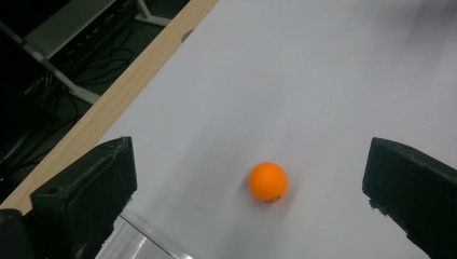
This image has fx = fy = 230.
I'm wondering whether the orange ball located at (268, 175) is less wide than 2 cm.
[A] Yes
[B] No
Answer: B
